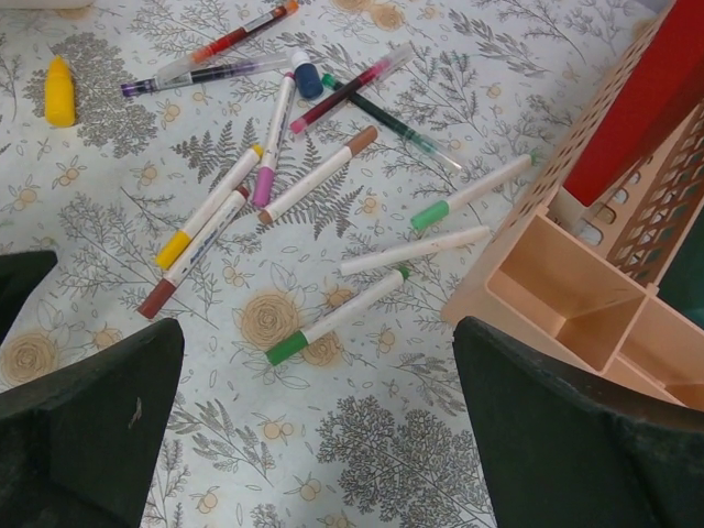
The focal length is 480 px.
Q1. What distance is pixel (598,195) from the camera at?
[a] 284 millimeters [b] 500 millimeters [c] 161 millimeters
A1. a

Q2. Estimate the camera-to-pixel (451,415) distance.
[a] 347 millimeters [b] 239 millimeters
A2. a

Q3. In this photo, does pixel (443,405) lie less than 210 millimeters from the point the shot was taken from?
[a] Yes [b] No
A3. b

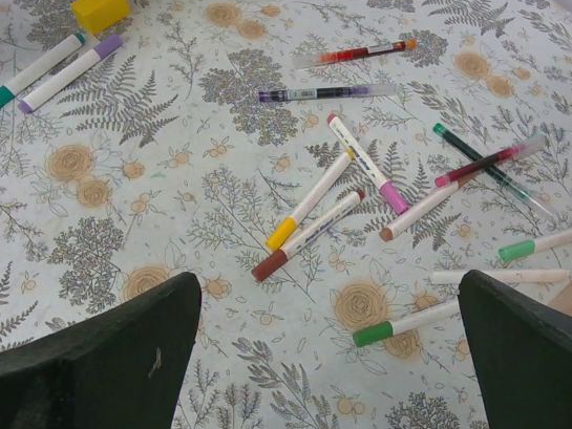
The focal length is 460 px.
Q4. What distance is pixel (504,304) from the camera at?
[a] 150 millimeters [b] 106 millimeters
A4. b

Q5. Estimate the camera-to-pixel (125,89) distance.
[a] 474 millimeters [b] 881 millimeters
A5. a

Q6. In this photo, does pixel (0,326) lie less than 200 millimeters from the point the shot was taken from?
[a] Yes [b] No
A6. b

